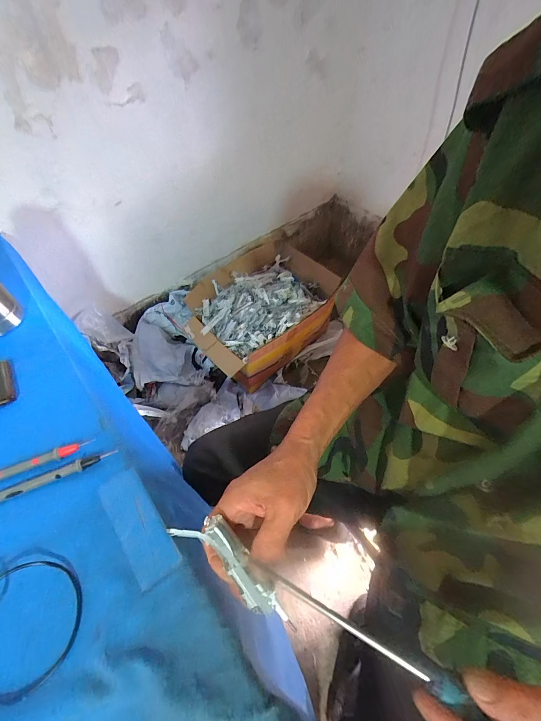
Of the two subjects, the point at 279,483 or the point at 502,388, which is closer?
the point at 502,388

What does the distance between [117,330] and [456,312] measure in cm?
91.1

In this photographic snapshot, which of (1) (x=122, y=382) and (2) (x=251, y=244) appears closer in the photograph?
(1) (x=122, y=382)

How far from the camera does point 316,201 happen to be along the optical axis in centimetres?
124.8

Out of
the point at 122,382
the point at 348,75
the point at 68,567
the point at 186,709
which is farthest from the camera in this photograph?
the point at 348,75

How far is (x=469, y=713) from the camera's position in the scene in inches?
7.66

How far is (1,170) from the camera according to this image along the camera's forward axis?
25.80 inches

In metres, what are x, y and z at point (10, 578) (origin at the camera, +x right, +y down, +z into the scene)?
(-0.241, 0.202, 0.283)

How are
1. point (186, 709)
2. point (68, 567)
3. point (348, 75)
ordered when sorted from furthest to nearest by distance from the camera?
1. point (348, 75)
2. point (68, 567)
3. point (186, 709)

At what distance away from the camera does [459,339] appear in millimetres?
231

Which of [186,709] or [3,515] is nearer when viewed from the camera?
[186,709]

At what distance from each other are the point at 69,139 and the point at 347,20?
2.793ft

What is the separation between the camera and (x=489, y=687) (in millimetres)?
197

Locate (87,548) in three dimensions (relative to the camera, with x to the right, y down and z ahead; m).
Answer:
(-0.180, 0.184, 0.299)

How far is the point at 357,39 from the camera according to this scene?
934 mm

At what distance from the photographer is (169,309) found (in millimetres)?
1010

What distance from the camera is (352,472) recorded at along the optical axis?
429mm

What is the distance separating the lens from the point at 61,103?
22.90 inches

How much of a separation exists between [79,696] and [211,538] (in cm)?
15.3

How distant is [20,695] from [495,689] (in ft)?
1.140

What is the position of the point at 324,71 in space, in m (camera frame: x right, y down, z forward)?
(0.170, -0.914, 0.965)

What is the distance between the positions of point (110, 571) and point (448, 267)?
0.406 metres

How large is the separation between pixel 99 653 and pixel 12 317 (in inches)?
18.13
